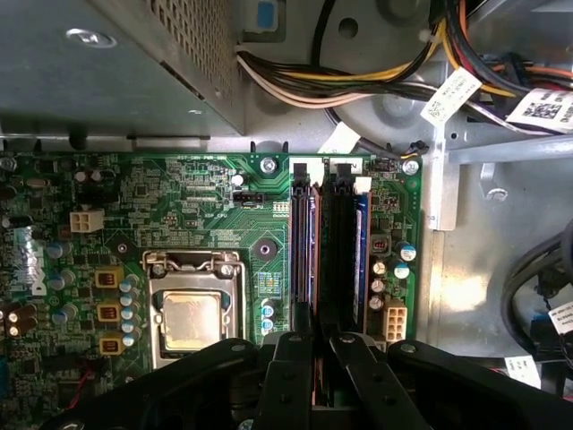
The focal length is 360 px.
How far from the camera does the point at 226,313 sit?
0.186 meters

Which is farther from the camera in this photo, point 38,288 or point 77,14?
point 38,288

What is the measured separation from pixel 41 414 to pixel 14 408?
15 mm

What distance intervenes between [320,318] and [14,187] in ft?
0.553

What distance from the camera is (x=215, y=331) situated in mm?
187

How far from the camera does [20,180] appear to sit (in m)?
0.180

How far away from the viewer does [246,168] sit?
180 mm

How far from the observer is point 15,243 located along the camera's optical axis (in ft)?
0.608

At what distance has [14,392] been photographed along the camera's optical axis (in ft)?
0.643

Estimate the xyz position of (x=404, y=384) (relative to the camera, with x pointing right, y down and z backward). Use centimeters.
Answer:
(3.5, 5.0, -10.5)

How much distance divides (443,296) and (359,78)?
0.132 meters

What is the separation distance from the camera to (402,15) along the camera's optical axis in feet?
0.594

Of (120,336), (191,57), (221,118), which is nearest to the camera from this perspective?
(191,57)

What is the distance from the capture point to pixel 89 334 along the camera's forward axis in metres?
0.192

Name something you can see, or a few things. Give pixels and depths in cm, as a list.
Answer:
- CPU socket (190, 317): 18.5 cm
- motherboard (205, 206): 18.2 cm
- grey perforated metal box (108, 72): 6.7 cm

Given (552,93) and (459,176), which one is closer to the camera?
(552,93)

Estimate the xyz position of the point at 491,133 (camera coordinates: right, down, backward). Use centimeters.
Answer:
(10.6, -4.4, -18.1)

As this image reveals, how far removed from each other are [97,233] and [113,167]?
36mm
